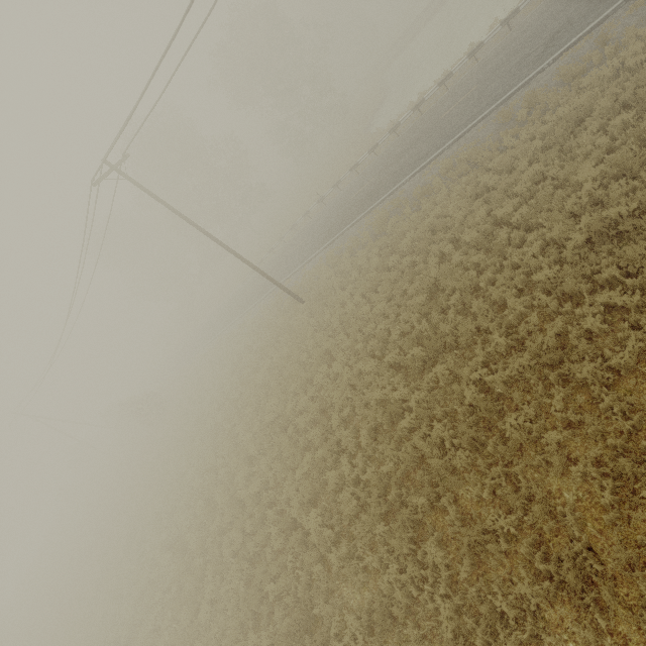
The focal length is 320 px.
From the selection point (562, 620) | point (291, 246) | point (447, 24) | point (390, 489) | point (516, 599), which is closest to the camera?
point (562, 620)

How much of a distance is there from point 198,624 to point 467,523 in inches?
421

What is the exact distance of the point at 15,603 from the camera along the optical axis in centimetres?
3466

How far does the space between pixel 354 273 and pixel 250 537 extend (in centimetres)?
1230

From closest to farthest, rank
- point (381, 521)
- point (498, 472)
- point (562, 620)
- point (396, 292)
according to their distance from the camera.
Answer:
point (562, 620), point (498, 472), point (381, 521), point (396, 292)

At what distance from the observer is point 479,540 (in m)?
6.32

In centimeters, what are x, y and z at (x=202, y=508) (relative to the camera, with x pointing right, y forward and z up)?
(-583, 1562, -896)

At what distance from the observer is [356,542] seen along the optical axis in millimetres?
8617

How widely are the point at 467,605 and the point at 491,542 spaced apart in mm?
1255

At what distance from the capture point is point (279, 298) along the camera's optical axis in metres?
24.0

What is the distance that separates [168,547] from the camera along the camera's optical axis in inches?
639

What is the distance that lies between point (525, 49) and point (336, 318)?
52.7 feet

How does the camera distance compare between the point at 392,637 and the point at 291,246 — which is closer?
the point at 392,637

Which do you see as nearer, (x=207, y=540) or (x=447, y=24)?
(x=207, y=540)

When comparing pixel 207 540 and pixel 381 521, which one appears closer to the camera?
pixel 381 521

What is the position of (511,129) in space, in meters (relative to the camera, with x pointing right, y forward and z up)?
(7.65, 13.13, 7.86)

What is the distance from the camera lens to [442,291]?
11641mm

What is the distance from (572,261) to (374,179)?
1651 centimetres

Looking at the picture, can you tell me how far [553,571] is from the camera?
17.8 ft

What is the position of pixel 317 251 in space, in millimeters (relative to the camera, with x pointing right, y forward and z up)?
(-403, 23422, 5160)

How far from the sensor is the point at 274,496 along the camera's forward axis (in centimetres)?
1216
